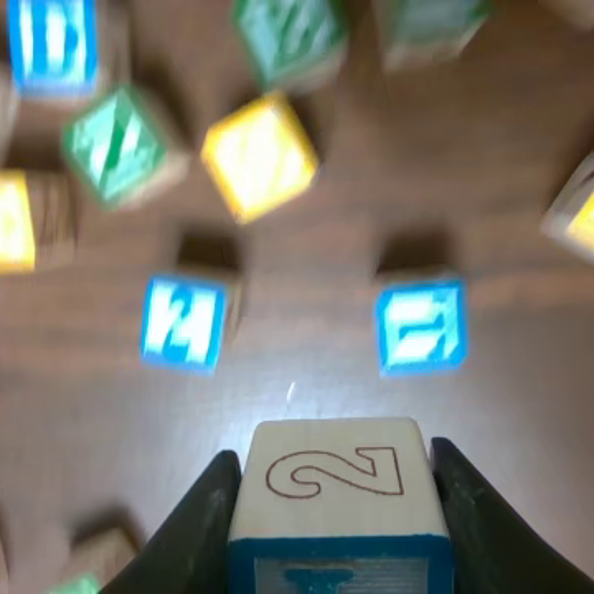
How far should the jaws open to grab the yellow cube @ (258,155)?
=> 3.5 cm.
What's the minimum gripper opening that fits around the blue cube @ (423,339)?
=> 3.1 cm.
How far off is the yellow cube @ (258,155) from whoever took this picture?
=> 18.5 cm.
